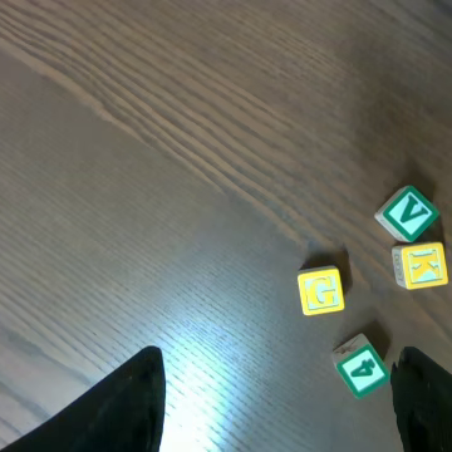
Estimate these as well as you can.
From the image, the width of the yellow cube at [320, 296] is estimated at 2.9 centimeters.
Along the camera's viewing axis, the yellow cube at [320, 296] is 29.3 centimeters out.
